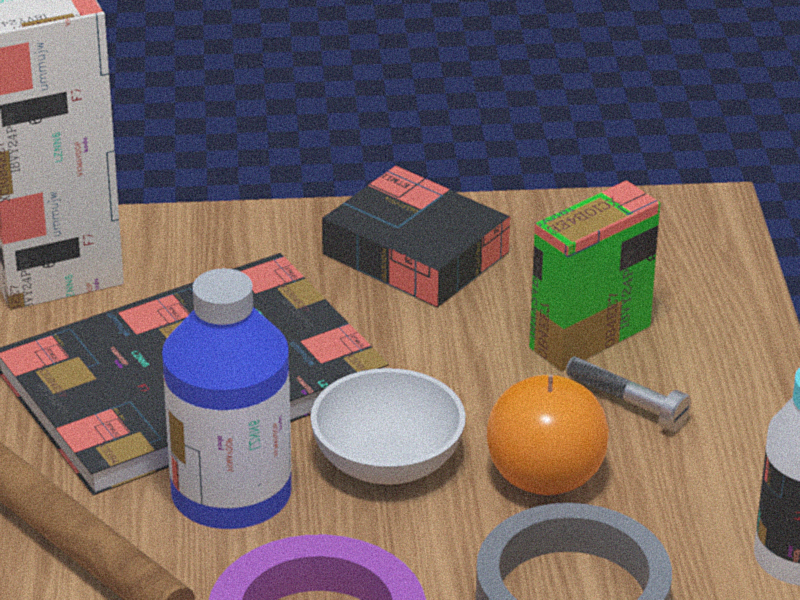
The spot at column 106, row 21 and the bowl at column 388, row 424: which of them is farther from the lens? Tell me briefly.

the spot at column 106, row 21

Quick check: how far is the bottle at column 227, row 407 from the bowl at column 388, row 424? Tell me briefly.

My estimate is 0.14 m.

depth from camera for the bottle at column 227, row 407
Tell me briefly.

I'd say 1.29 m.

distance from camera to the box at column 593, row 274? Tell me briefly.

About 1.43 m from the camera.

